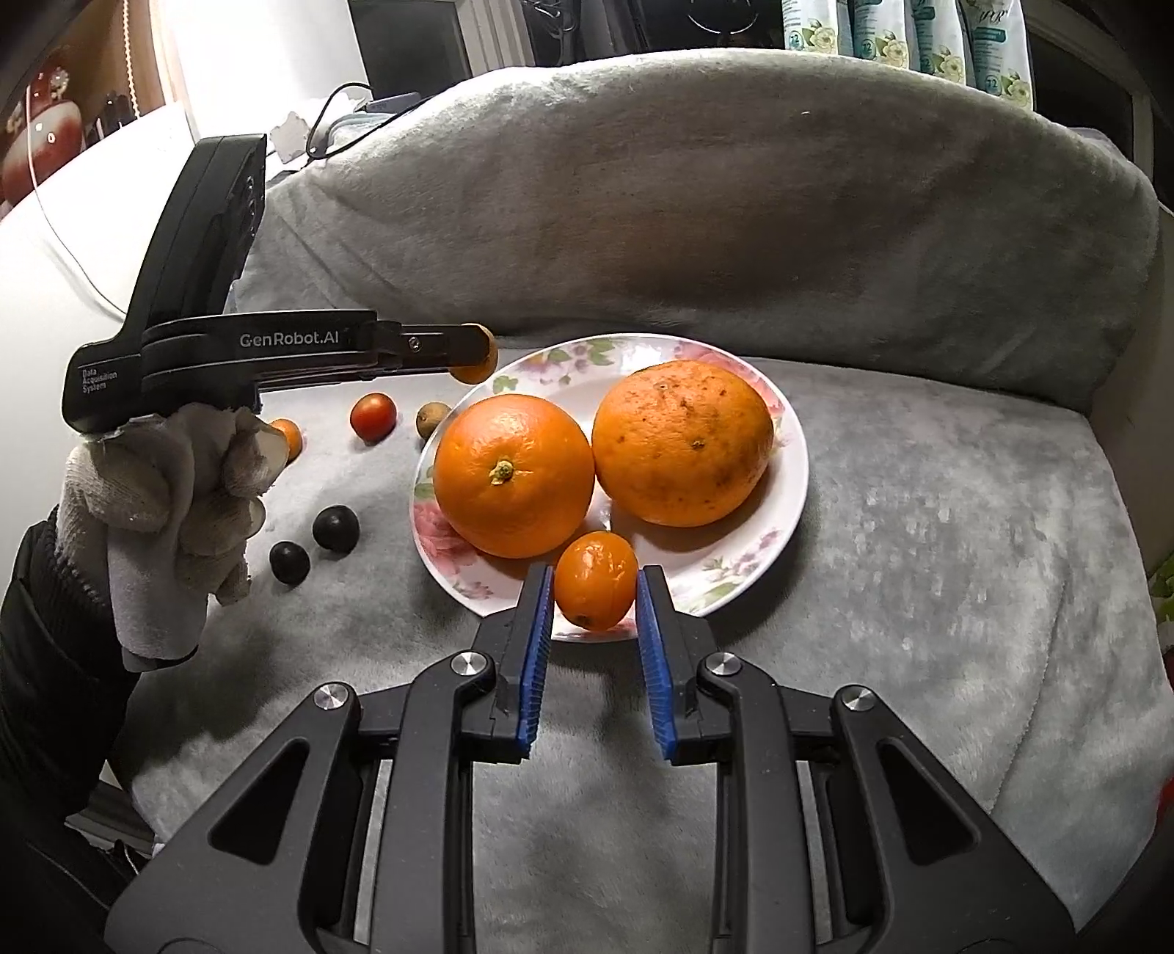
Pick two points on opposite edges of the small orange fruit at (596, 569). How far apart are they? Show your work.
Actual size ≈ 2.9 cm
Edge pixels: (590, 631), (600, 531)
Apparent size = √((600 - 590)² + (631 - 531)²) = 100 px
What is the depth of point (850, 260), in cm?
20.8
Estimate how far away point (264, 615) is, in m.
0.197
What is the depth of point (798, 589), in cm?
16.2
